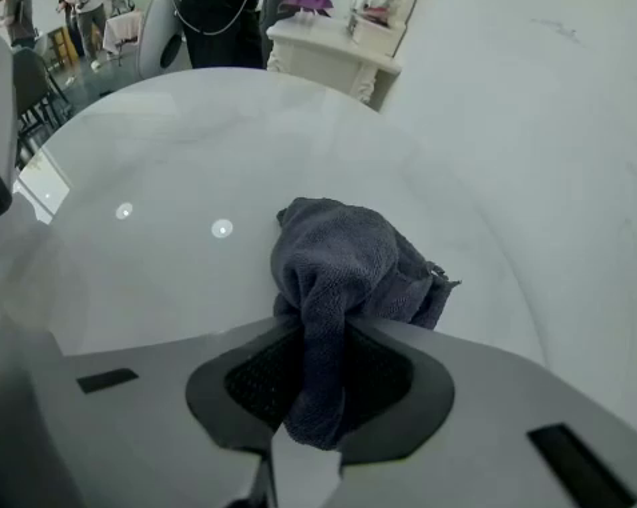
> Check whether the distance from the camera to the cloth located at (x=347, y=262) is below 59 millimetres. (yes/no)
no
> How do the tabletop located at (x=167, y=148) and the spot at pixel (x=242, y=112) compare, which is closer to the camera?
the tabletop located at (x=167, y=148)
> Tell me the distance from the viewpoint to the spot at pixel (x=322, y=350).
about 10.2 centimetres
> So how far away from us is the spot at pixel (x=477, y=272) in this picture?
about 17.1 centimetres
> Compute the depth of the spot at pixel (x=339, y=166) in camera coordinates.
about 18.5 centimetres
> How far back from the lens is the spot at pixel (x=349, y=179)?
about 18.1 centimetres
